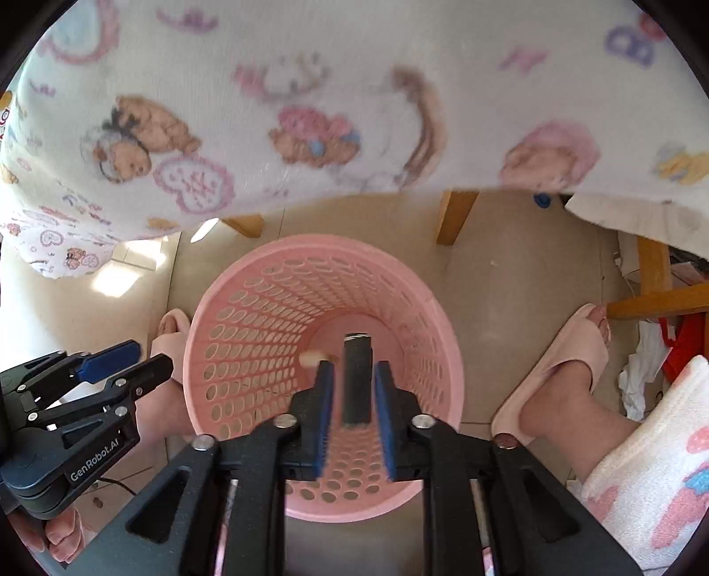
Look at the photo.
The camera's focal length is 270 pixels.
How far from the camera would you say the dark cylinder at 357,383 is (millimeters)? 118
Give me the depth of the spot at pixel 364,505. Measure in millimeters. 177
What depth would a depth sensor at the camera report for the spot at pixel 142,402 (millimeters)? 316
